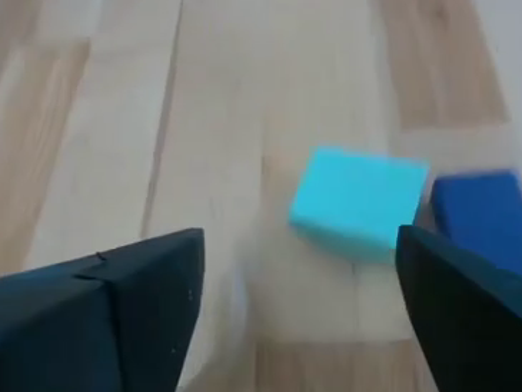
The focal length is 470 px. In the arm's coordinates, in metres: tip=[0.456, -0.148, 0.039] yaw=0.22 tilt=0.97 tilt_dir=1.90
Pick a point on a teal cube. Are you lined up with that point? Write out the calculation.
Teal cube: pixel (361, 189)
Going straight down, the gripper lands at: (310, 305)
Error right in the picture ≈ 0.017 m
Error up in the picture ≈ 0.028 m
Picture right, in the arm's axes = (cos(yaw), sin(yaw)) = (cos(0.22), sin(0.22)) = (0.976, 0.218)
Picture up, in the arm's axes = (-sin(yaw), cos(yaw)) = (-0.218, 0.976)
Move = error right × picture right + error up × picture up = 0.017 × (0.976, 0.218) + 0.028 × (-0.218, 0.976) = (0.010, 0.031) m
New position = tip + move = (0.456, -0.148) + (0.010, 0.031) = (0.466, -0.117) m
Length of the move = √(0.010² + 0.031²) = 0.033 m
Lined up (within 0.02 m)? 0.033 ≥ 0.02, so no
